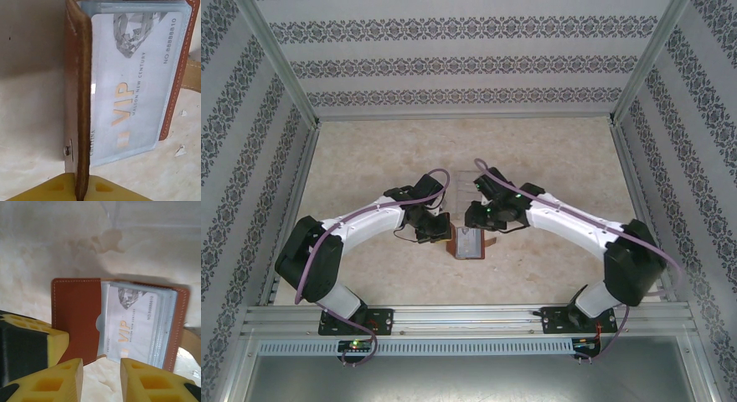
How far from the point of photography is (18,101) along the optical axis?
0.13 meters

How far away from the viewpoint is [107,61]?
0.417 ft

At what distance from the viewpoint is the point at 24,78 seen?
4.95 inches

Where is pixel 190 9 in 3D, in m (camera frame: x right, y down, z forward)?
(0.048, -0.049, 0.140)

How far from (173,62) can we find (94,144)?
0.07 m

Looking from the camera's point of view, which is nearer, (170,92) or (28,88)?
(28,88)

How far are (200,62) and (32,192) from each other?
0.481ft

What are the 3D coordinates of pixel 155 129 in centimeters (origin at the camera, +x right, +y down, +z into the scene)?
(3.5, 1.9, 17.2)

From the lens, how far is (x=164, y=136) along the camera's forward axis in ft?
0.63

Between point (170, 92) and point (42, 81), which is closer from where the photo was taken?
point (42, 81)

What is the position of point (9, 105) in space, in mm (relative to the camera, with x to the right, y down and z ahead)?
(-47, 3, 128)

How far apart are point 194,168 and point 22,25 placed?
0.23 meters

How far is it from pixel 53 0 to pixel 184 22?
0.07m

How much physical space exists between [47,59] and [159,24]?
2.35 inches

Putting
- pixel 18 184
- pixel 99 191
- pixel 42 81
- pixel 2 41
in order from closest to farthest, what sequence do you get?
pixel 99 191 → pixel 2 41 → pixel 42 81 → pixel 18 184

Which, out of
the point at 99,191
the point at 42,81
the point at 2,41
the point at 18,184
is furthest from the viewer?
the point at 18,184

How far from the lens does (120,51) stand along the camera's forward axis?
0.13 m

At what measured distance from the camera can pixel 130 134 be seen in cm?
16.0

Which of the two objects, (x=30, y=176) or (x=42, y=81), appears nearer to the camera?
(x=42, y=81)

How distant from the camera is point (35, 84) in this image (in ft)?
0.43

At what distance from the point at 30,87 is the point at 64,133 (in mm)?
36

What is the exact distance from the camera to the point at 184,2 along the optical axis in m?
0.14

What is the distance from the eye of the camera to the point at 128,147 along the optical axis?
16.6 cm
